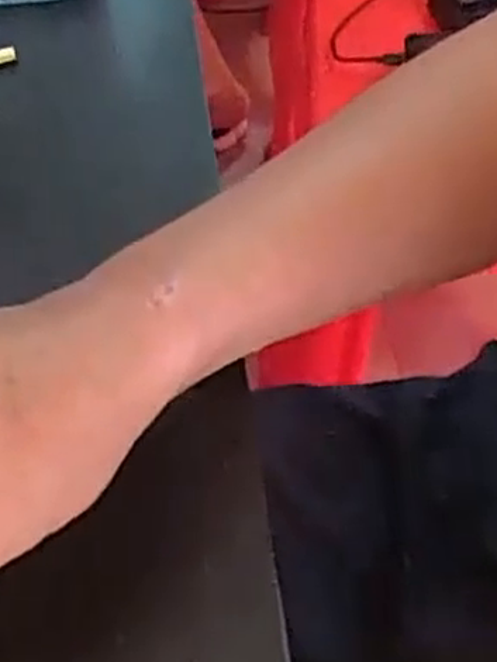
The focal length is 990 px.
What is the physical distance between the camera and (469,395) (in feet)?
1.668

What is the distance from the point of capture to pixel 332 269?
12.03 inches

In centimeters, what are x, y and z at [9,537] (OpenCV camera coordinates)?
(-5.6, 4.7, 24.1)

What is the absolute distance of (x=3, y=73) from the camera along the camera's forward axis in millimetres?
433

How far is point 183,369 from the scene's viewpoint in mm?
271

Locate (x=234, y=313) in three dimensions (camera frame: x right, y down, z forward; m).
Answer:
(-0.004, -0.005, 0.281)

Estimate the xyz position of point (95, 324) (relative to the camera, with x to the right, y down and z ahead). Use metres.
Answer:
(-0.040, -0.002, 0.259)

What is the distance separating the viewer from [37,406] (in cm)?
24.1

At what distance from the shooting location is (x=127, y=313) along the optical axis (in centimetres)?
26.5

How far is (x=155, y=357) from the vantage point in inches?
10.43

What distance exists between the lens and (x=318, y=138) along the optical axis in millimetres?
333

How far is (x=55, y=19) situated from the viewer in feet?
1.469
